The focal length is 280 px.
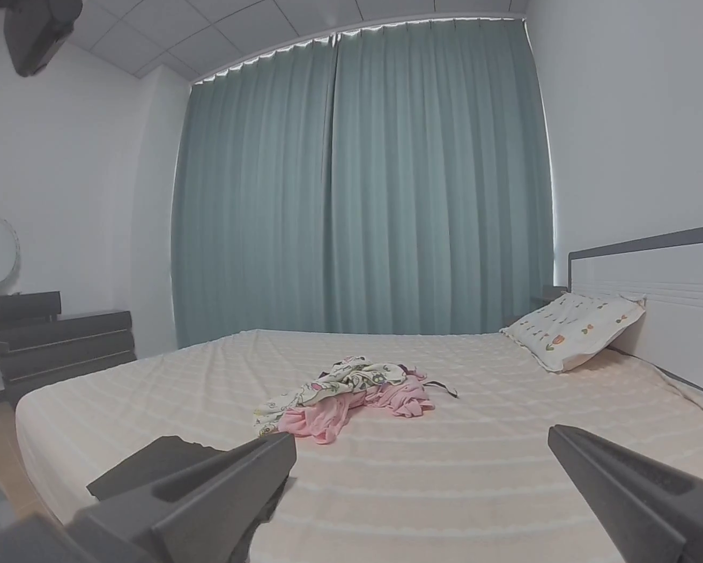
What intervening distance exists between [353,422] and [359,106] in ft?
7.102

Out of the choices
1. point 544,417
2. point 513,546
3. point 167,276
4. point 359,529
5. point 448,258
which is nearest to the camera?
point 513,546

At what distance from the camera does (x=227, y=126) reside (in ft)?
7.868

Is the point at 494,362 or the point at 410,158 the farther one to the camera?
the point at 410,158

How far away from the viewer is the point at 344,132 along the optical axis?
2.013 metres

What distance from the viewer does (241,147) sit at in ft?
7.653

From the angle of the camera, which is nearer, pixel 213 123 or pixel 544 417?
pixel 544 417

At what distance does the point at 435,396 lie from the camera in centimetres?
68.9

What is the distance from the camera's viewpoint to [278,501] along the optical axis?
14.06 inches

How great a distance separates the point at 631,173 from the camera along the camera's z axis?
2.171 ft

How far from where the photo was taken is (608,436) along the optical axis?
34.8 centimetres

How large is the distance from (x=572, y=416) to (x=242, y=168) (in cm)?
268.6

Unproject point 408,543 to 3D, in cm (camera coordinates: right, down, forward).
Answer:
(5.3, 32.8, 26.0)

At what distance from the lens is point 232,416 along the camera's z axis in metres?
0.651

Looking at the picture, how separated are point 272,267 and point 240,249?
0.361 m

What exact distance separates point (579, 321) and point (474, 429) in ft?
2.063

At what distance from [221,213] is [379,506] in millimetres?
2554

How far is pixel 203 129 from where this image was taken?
8.222ft

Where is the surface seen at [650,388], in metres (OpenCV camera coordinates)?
(0.799, 0.293, 0.447)

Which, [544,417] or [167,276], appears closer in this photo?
[544,417]

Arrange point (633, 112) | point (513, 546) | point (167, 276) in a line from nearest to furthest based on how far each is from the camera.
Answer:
point (513, 546), point (633, 112), point (167, 276)

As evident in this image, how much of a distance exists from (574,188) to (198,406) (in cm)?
190.2

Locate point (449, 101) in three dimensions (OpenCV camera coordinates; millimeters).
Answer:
(654, -1337, 1753)
